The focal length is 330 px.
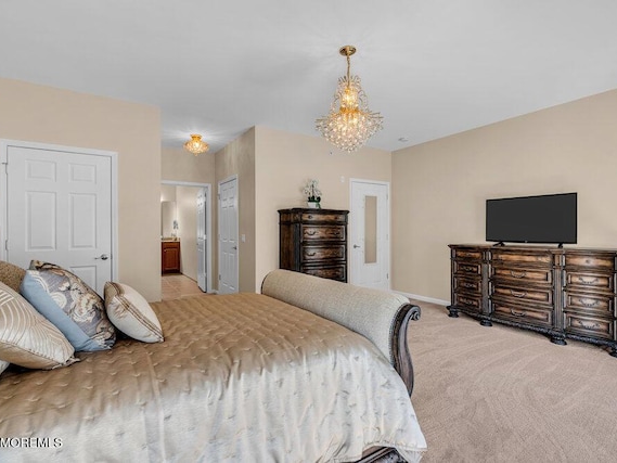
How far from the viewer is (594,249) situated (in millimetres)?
3363

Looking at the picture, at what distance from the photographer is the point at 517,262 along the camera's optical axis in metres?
3.94

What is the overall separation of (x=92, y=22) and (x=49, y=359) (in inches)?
96.5

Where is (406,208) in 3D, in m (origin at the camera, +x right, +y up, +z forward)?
(1.75, 0.41, 5.98)

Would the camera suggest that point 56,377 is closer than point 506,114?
Yes

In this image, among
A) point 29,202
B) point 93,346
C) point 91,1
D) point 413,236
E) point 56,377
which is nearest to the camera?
point 56,377

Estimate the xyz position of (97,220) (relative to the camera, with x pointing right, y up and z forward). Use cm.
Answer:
(-240, 12, 369)

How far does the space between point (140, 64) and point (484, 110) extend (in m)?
3.97

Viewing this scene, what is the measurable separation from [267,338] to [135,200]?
124 inches

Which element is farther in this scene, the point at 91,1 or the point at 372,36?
the point at 372,36

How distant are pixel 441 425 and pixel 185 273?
26.3ft

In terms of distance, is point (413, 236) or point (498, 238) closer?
point (498, 238)

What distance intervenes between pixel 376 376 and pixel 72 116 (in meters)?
4.04

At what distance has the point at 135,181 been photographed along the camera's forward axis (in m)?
3.90

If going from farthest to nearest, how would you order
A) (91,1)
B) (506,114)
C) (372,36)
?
(506,114) → (372,36) → (91,1)

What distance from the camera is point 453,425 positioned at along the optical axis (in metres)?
2.03

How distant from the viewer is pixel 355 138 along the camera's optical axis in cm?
296

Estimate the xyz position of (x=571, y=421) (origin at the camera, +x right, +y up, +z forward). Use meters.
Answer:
(1.64, -1.18, 2.09)

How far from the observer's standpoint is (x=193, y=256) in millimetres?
8205

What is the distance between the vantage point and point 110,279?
3.76 meters

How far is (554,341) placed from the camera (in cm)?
355

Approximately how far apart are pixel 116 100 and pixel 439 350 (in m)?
4.47

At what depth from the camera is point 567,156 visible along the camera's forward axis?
3990mm
